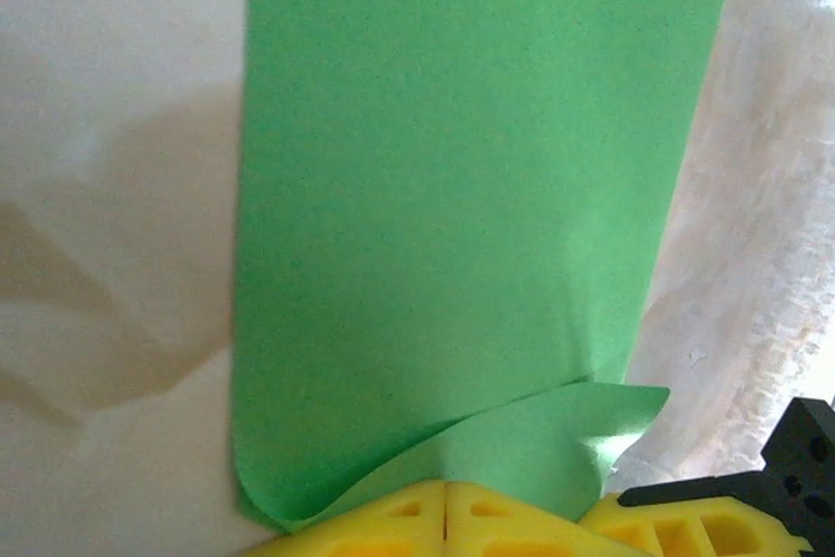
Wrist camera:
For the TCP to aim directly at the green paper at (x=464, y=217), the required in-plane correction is 0.2 cm right and 4.9 cm up.
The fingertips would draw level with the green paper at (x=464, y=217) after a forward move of 0.6 cm.
